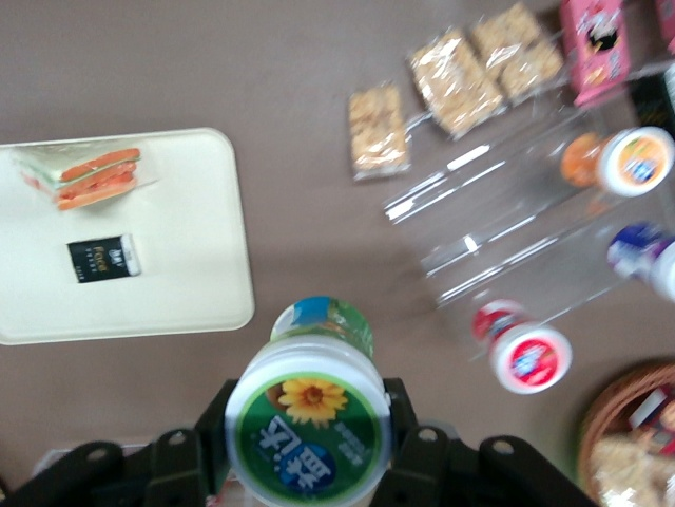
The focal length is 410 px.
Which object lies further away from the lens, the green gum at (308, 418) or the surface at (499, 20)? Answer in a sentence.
The surface at (499, 20) is deeper.
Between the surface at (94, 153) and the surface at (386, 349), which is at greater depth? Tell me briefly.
The surface at (386, 349).
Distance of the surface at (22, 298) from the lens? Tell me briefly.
Close to 55.8 centimeters.
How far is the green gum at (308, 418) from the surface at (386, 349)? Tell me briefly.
Best guess: 46.1 centimeters.
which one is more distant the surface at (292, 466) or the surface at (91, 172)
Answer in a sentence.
The surface at (91, 172) is deeper.
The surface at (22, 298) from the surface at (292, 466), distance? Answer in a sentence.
I get 60.6 centimeters.
